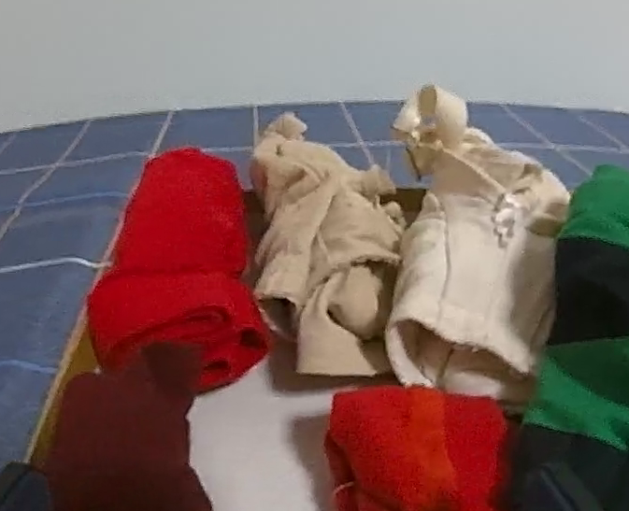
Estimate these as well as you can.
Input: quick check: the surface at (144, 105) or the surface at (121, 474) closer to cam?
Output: the surface at (121, 474)
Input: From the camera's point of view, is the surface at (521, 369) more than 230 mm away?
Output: no
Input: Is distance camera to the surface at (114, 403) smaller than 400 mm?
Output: yes
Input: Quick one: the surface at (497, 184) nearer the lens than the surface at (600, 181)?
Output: no
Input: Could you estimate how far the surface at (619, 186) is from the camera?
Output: ~184 mm
